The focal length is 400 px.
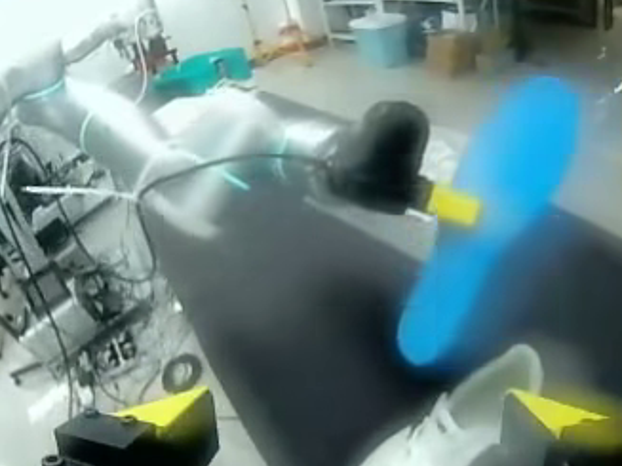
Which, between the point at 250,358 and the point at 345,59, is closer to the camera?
the point at 250,358

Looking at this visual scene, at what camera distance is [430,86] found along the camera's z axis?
10.392 feet

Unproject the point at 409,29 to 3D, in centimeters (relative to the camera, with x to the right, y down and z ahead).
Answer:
(94.5, -208.4, 362.5)

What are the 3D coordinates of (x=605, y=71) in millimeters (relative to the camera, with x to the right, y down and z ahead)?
(2681, -1569, 2777)

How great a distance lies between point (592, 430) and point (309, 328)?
2.025 ft

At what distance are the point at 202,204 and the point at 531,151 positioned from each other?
34.9cm

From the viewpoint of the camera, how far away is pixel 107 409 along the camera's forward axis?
5.103ft

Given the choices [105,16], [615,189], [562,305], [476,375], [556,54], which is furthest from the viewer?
[556,54]

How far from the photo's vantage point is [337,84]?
3724 millimetres

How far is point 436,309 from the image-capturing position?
1.033ft

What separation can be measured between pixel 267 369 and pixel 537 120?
1.749ft

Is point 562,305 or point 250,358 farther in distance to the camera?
point 250,358

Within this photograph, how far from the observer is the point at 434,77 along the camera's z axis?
3.314m

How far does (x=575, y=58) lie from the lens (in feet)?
10.170

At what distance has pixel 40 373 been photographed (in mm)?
1854

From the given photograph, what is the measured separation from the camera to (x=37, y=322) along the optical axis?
1.695 meters

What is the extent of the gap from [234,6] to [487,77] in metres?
3.045
